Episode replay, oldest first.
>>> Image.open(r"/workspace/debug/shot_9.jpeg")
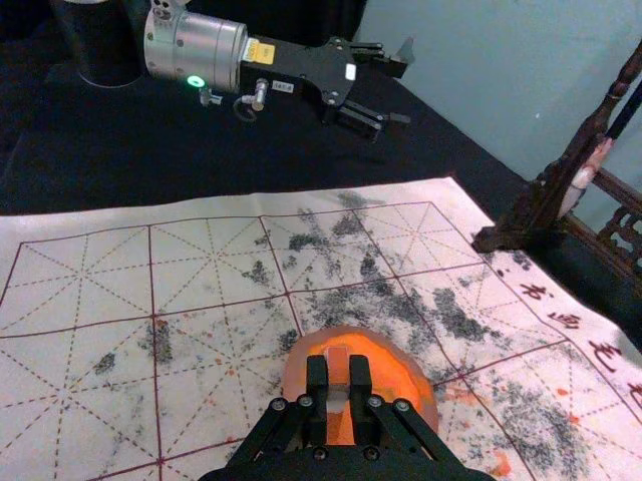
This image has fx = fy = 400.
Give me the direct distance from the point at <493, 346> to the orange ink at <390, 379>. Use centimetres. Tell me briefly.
~9.9 cm
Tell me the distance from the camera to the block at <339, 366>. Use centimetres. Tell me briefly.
Looks like 15.1 cm.
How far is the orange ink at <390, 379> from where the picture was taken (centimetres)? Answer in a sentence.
I'd say 24.8 cm.
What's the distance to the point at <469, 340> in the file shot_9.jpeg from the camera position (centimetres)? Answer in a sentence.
That's 30.0 cm.
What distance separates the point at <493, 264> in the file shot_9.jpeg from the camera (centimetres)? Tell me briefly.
Depth: 37.4 cm.
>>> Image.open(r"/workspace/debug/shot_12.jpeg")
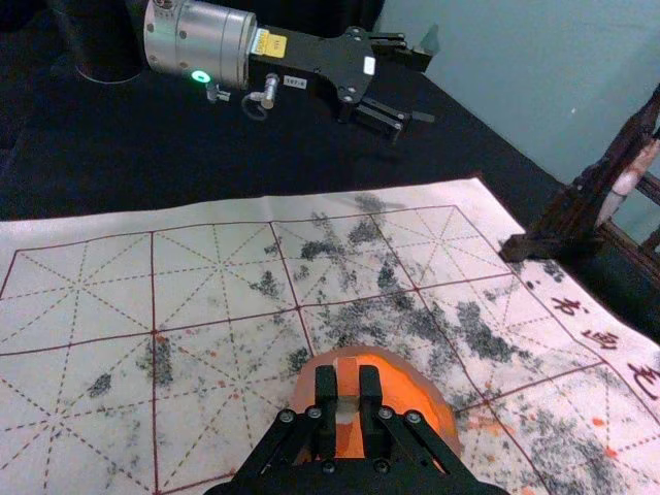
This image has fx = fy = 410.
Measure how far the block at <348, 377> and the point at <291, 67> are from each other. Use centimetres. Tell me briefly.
Straight line: 24.2 cm.
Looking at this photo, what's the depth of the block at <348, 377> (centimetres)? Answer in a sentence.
I'd say 15.1 cm.
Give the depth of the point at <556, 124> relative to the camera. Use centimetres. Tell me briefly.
Depth: 48.6 cm.
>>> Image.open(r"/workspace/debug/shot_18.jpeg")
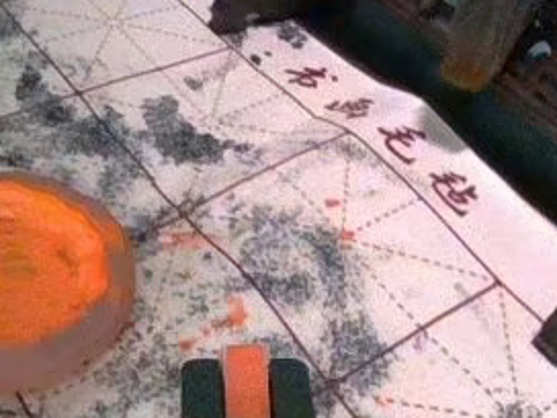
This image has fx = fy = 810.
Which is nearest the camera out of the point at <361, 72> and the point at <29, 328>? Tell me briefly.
Should be the point at <29, 328>.
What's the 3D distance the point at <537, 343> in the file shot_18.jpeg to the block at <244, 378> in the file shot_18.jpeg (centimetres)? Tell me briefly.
21.1 cm or so.
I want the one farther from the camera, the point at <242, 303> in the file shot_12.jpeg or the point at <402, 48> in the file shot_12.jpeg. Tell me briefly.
Probably the point at <402, 48> in the file shot_12.jpeg.
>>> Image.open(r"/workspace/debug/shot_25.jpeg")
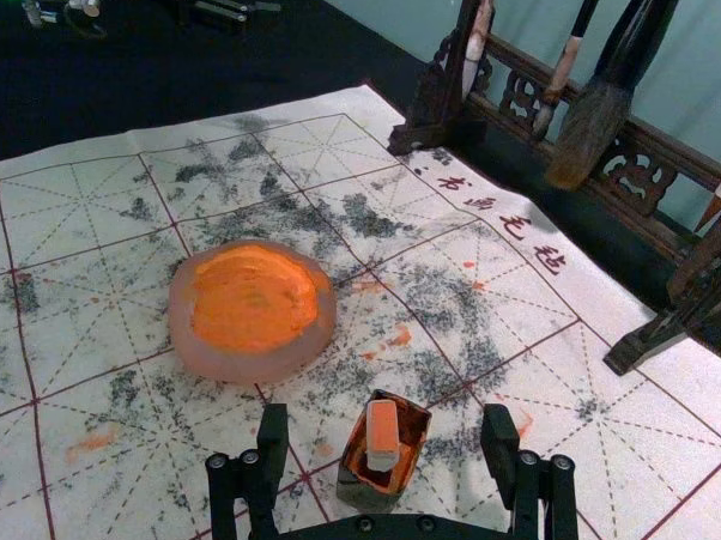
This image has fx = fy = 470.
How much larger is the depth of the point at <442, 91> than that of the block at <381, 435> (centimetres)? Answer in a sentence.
The point at <442, 91> is 24.9 cm farther back.
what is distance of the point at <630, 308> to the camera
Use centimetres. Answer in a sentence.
The depth is 30.7 cm.
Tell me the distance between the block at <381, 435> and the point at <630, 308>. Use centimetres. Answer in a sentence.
I get 23.6 cm.
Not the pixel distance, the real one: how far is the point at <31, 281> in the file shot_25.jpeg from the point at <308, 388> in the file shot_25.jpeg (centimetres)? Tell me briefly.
About 18.2 cm, straight-line.
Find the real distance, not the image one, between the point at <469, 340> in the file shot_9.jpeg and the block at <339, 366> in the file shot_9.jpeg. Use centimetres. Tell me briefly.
18.6 cm
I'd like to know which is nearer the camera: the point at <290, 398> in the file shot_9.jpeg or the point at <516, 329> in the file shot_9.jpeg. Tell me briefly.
The point at <290, 398> in the file shot_9.jpeg, I think.
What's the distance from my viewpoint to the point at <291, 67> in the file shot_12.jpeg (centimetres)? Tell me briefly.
Around 30.4 cm.
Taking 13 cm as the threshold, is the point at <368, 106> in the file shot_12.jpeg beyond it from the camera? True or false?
true
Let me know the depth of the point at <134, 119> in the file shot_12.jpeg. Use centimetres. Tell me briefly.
47.3 cm from the camera.
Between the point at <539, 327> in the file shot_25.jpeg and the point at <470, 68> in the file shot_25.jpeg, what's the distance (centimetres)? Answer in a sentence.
It comes to 20.7 cm.
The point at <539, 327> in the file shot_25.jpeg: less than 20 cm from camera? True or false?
false
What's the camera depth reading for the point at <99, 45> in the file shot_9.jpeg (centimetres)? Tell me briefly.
Estimated at 30.7 cm.
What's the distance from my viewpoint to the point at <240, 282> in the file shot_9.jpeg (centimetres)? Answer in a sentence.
The depth is 31.5 cm.
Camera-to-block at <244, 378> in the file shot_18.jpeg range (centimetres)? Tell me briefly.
Maybe 15.5 cm.
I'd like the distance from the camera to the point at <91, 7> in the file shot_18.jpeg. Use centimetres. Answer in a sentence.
The camera is 46.3 cm from the point at <91, 7> in the file shot_18.jpeg.
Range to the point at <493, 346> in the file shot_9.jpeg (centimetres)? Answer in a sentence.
That's 29.6 cm.
